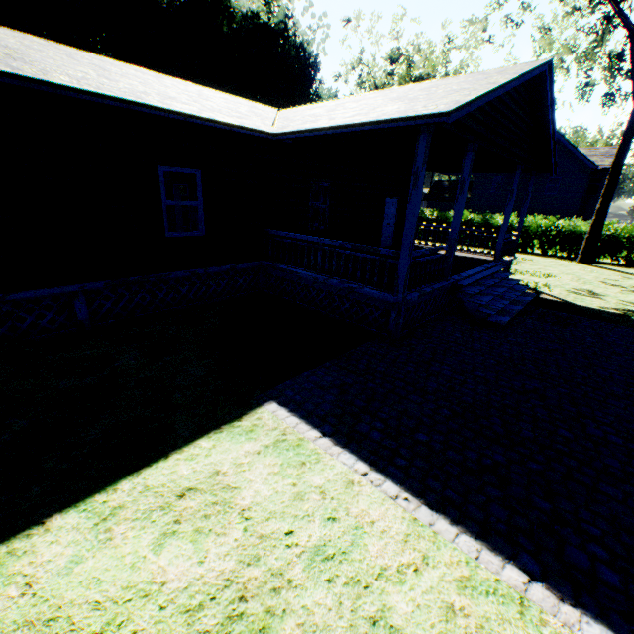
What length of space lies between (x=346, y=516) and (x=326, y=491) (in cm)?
35

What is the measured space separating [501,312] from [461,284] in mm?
1635

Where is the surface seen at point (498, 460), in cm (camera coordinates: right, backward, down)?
(237, -414, 187)

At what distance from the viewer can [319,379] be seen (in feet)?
18.8

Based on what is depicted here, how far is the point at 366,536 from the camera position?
312 centimetres

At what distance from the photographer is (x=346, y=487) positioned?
3627mm

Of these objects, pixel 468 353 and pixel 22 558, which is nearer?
pixel 22 558

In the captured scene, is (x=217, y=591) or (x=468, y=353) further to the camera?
(x=468, y=353)

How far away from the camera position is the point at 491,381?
19.6ft

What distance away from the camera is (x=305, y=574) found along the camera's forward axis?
9.12 feet

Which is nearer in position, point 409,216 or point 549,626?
point 549,626

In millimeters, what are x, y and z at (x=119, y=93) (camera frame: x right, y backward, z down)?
(-3519, -5645, -3978)

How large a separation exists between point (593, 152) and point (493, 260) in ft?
97.1

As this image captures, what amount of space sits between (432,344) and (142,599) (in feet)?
21.6

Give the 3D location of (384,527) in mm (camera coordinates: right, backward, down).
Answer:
(688, -3213, 2134)

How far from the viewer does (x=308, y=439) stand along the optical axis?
4.31 m

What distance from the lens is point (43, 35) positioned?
30.3m

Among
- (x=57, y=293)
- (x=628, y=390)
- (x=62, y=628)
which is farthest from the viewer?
(x=57, y=293)

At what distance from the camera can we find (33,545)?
113 inches

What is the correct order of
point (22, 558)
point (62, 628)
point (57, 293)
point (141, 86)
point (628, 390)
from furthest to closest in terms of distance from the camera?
point (141, 86)
point (57, 293)
point (628, 390)
point (22, 558)
point (62, 628)

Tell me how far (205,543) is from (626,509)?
4546 mm

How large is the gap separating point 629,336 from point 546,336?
250 centimetres

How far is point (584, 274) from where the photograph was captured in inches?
651
